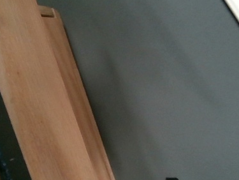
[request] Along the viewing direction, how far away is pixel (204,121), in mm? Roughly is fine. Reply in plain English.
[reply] It's about 349 mm away.
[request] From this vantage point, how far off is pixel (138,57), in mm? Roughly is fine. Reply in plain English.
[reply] Somewhere near 371 mm.
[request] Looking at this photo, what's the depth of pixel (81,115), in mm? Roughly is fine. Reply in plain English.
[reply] 393 mm.
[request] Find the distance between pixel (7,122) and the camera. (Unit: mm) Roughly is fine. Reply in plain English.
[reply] That's 113 mm.
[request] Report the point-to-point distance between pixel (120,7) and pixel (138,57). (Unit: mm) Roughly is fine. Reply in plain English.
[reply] Estimated: 78 mm.
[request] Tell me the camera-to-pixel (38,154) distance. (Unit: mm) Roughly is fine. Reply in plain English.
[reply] It's about 180 mm away.
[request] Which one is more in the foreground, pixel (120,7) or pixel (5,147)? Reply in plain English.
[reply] Should be pixel (5,147).
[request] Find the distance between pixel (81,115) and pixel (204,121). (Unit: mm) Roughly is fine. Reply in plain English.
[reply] Straight line: 185 mm.
